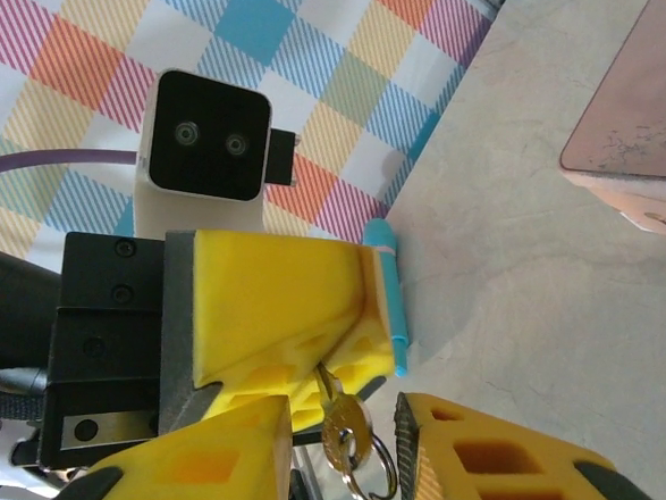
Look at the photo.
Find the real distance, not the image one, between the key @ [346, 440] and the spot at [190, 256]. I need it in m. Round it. Best guess: 0.05 m.
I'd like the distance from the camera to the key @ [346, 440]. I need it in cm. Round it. About 9 cm from the camera.
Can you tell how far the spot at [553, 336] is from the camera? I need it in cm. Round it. The camera is 34 cm from the spot at [553, 336].
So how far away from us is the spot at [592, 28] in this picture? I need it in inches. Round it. I'd say 18 in.
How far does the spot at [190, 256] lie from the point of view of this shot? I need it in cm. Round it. 10 cm, roughly.
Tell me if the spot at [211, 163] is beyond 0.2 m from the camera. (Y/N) N
